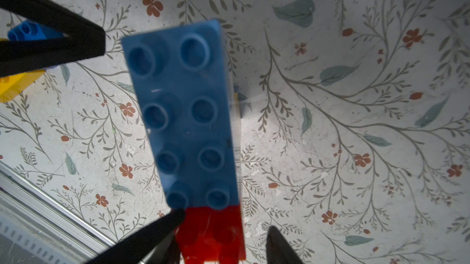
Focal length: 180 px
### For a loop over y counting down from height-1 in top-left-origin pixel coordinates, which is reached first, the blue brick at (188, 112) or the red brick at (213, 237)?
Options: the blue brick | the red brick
the red brick

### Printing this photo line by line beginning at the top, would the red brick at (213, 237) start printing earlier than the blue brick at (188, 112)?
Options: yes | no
no

